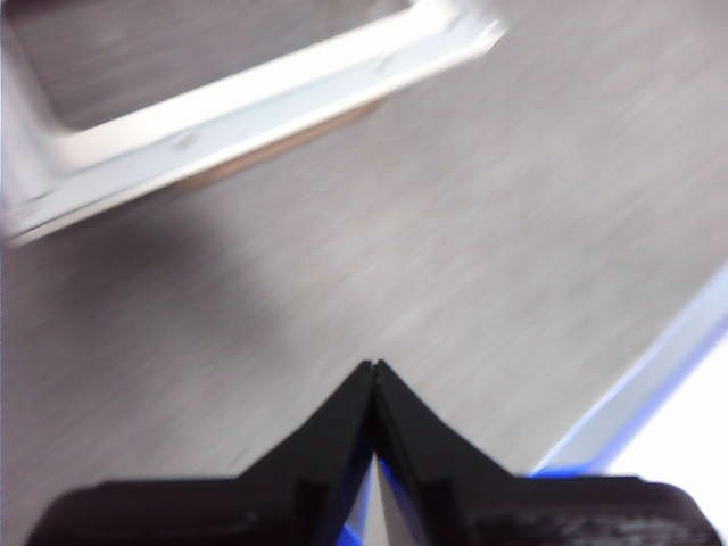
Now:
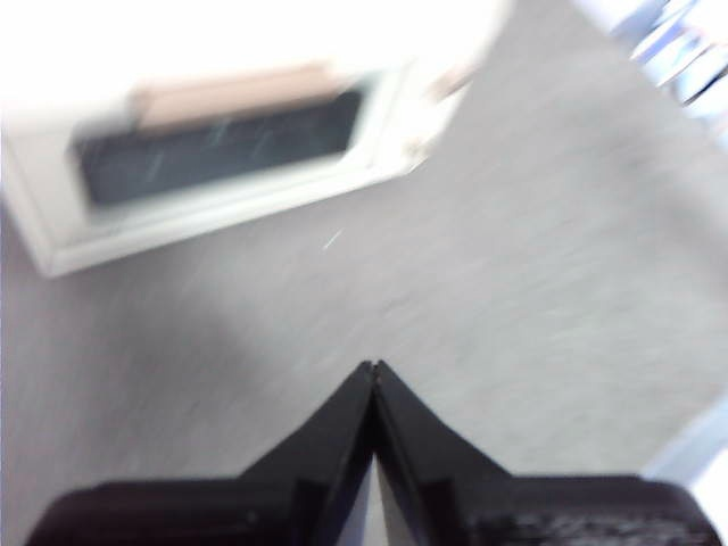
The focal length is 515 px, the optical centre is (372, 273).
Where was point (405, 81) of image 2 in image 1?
out of view
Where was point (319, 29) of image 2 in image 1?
out of view
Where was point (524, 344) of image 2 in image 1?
[574, 119]
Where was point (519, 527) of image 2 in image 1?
on the gripper
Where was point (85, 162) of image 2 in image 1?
out of view
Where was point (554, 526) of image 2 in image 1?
on the gripper
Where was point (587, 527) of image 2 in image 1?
on the gripper
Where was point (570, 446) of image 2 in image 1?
[635, 239]
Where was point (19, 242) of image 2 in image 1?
out of view
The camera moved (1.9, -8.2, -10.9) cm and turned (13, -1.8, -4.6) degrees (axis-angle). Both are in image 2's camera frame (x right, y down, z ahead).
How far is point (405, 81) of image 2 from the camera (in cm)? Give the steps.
Same point in image 1: out of view, so can't triangulate
Depth ≈ 41.3 cm
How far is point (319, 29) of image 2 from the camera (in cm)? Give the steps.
Same point in image 1: out of view, so can't triangulate
Depth ≈ 32.8 cm
